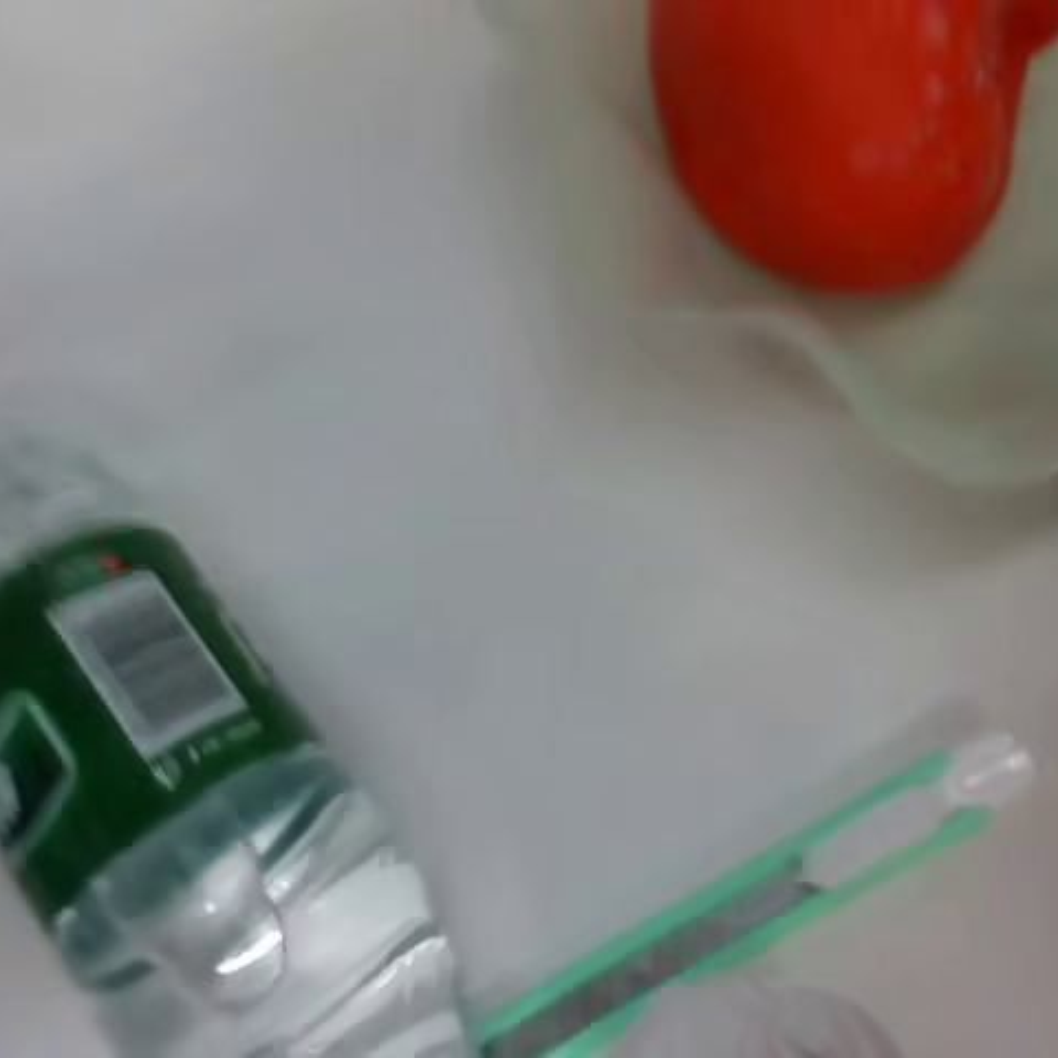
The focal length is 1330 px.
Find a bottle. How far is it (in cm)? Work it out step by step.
Location: (225, 891)
Endpoints: (14, 873), (291, 705)
Size in the image = sqrt((291 - 14)^2 + (873 - 705)^2) = 324 px
True size: about 5.2 cm
Depth = focal length * true size / size in the image = 1330 * 5.2 / 324 = 21.3 cm
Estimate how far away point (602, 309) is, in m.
0.295
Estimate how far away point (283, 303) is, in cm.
30.3
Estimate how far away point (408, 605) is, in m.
0.277
